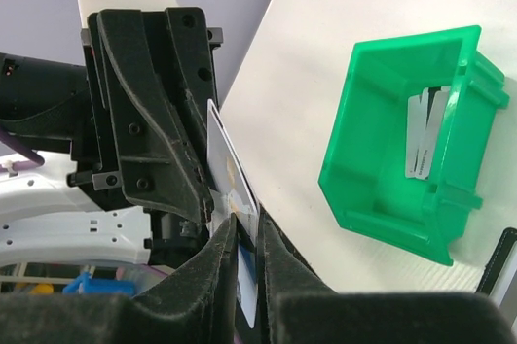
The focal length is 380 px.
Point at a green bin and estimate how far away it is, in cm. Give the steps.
Location: (396, 223)
Endpoints: (386, 241), (442, 31)
Apparent size = √((442 - 386)² + (241 - 31)²) = 217 px
Physical size ≈ 18.5 cm
Depth = focal length · physical size / apparent size = 380 · 18.5 / 217 = 32.4 cm
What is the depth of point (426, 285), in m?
0.344
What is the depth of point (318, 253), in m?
0.455
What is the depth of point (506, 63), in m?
0.327
